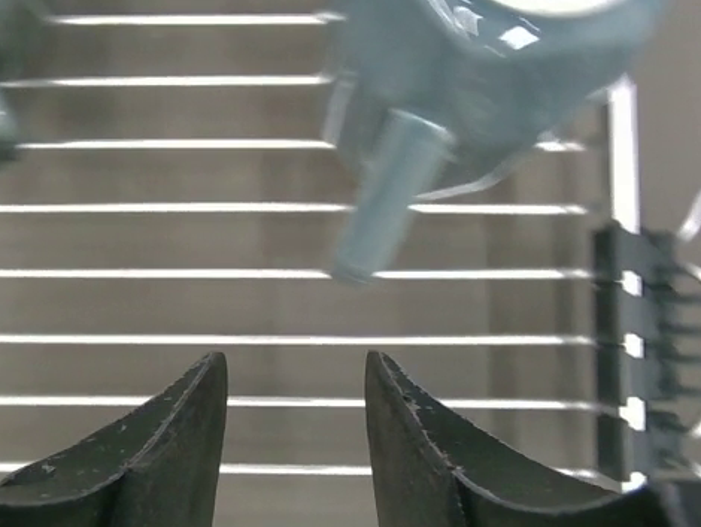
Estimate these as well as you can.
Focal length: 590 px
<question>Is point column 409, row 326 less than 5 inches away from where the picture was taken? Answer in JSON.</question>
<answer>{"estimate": false}</answer>
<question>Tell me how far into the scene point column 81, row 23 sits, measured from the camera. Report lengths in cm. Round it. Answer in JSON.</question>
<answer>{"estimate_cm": 26}</answer>
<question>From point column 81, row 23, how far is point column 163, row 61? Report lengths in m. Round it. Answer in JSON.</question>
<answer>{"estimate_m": 0.04}</answer>
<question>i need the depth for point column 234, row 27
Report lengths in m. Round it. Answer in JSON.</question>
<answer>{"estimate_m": 0.26}</answer>
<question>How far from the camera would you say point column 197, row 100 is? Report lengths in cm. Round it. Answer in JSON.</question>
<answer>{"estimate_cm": 26}</answer>
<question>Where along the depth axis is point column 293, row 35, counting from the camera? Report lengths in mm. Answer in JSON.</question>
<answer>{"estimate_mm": 262}</answer>
